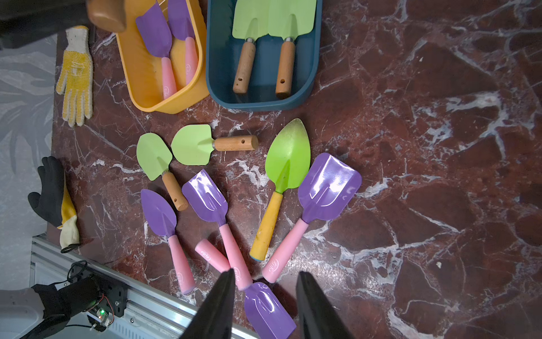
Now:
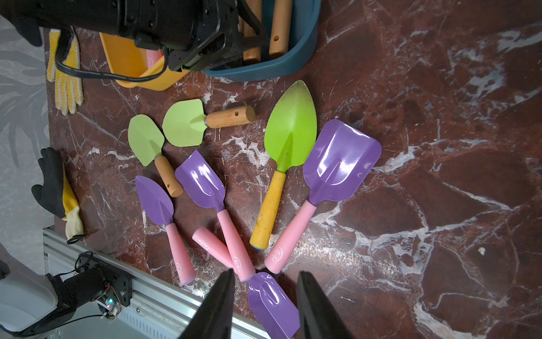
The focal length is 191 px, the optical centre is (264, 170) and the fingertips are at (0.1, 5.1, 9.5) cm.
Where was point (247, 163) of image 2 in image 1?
[248, 183]
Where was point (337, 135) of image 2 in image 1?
[327, 165]
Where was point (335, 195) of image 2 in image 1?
[324, 214]
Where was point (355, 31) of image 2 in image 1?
[342, 83]
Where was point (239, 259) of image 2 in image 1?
[238, 269]
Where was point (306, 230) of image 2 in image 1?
[299, 244]
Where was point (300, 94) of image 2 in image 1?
[297, 129]
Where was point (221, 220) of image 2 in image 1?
[222, 233]
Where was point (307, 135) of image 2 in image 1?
[302, 163]
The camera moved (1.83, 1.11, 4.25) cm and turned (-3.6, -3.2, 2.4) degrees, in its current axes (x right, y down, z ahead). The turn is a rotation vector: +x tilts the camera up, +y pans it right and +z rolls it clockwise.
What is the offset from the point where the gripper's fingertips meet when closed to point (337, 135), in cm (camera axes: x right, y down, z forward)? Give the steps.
Match in image 1: (327, 165)
Lens distortion: small, but non-square pixels can throw off triangulation
Depth: about 22.5 cm
Right of the camera: about 8.5 cm
Down from the camera: about -3.8 cm
From the fingertips = (right, down, depth) - fingertips = (8.5, -3.8, 22.5) - (0.1, 5.1, 9.5) = (8.4, -8.9, 13.0) cm
Would the fingertips close on that exact spot? no
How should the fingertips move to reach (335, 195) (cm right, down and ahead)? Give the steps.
Match in image 1: (324, 214)
Lens distortion: small
With the camera's turn undone = (324, 214) rotated by (3.6, 3.2, -2.4) degrees = (337, 199)
Parallax in y = 199 - 195 = 4 px, too small to triangulate
Depth: about 24.1 cm
Right of the camera: about 9.0 cm
Down from the camera: about 2.9 cm
From the fingertips = (right, down, depth) - fingertips = (9.0, 2.9, 24.1) - (0.1, 5.1, 9.5) = (8.9, -2.2, 14.6) cm
Would the fingertips close on that exact spot? no
